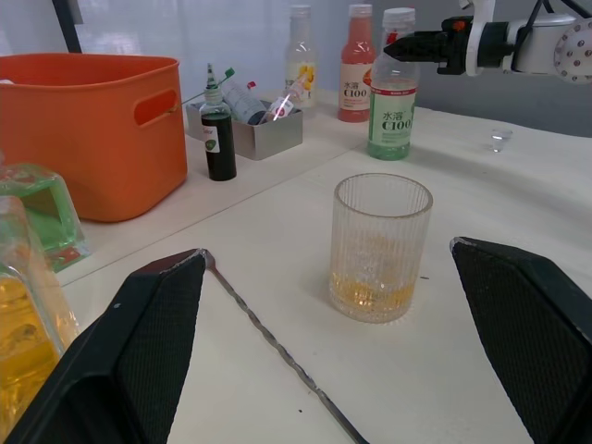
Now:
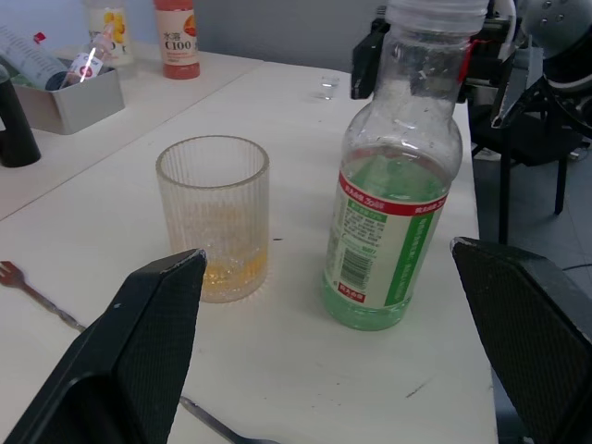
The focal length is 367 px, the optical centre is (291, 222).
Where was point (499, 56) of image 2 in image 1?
out of view
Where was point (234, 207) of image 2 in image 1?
[395, 237]
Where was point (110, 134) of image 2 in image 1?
[288, 163]
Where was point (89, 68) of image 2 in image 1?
[282, 109]
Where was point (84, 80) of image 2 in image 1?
[277, 118]
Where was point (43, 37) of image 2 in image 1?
[254, 85]
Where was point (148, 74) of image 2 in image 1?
[325, 116]
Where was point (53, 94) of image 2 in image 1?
[254, 128]
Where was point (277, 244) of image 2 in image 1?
[423, 282]
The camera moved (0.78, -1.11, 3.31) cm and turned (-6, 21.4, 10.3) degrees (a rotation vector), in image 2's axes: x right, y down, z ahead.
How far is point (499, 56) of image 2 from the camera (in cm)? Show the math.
Same point in image 1: out of view, so can't triangulate
Depth: about 20.7 cm
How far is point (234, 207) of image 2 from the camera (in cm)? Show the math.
Same point in image 1: (395, 237)
Lens distortion: small
Corrected for the turn = (395, 237) rotated by (6, -21.4, -10.3) degrees = (253, 192)
Parallax in x = 253 - 234 = 19 px
Pixels from centre = 253 - 291 = -38 px
Depth = (focal length * move right - pixels from centre * move ahead) / parallax = (367 * 0.78 - (-38) * 3.31) / 19 = (286.26 - (-125.78)) / 19 = 412.04 / 19 = 21.7 cm
